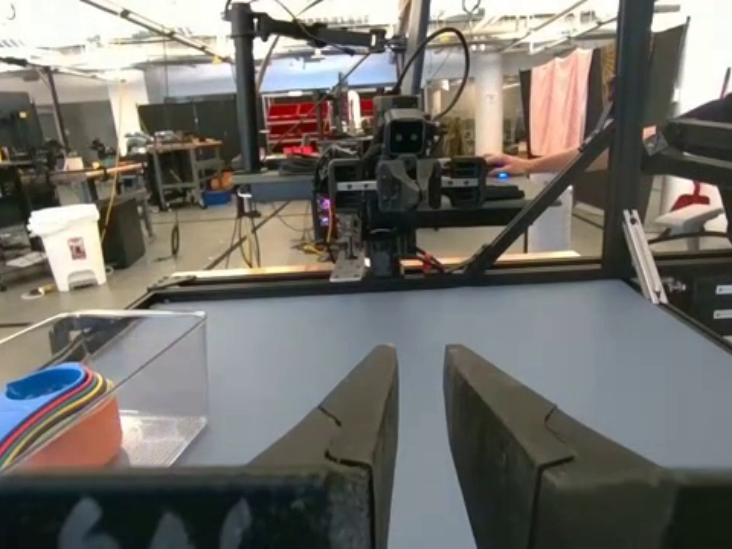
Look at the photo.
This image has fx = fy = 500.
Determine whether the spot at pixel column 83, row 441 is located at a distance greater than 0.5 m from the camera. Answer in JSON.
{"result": false}
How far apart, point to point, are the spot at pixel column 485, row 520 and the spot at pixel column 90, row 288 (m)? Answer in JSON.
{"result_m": 4.34}
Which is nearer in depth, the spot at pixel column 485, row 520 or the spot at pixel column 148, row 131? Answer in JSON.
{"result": "spot at pixel column 485, row 520"}
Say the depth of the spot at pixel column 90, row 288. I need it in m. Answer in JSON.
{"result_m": 3.84}
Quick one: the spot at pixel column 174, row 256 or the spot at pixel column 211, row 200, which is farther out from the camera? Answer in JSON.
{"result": "spot at pixel column 211, row 200"}
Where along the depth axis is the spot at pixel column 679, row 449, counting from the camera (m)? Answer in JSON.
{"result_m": 0.37}
